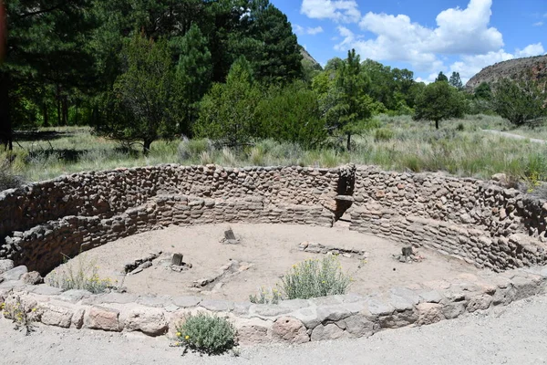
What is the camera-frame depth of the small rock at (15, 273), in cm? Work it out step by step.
Opposite edges: (4, 279), (27, 268)
True size parallel to the image plane: about 32.2 cm
Apparent size = sqrt((27 - 4)^2 + (279 - 268)^2) = 25 px
Focal length: about 430 px
Depth = focal length * true size / apparent size = 430 * 32.2 / 25 = 553.8 cm
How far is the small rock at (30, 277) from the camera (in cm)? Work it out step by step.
Opposite edges: (21, 278), (43, 278)
True size parallel to the image plane: about 27.7 cm
Apparent size = 43 - 21 = 22 px
Depth = focal length * true size / apparent size = 430 * 27.7 / 22 = 541.4 cm
